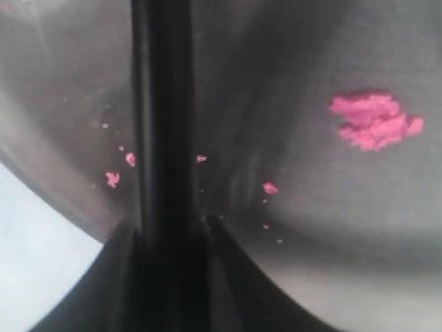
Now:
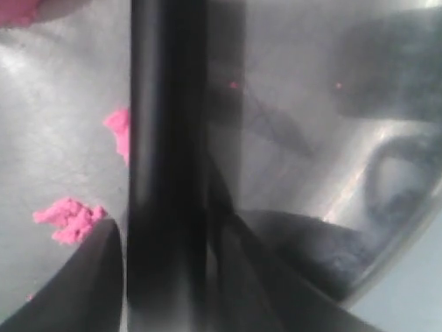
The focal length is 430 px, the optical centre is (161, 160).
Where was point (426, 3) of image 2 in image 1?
out of view
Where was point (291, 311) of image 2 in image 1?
on the gripper
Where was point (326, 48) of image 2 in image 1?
out of view
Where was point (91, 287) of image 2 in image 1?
on the gripper
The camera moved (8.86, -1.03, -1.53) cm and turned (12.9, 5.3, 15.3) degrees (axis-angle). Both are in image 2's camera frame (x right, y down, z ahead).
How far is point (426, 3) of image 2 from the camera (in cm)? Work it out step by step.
Same point in image 1: out of view, so can't triangulate
Estimated depth ≈ 11.1 cm
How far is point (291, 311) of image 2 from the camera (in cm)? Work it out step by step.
Same point in image 1: it moves with the camera, so can't triangulate
Estimated depth ≈ 7.5 cm
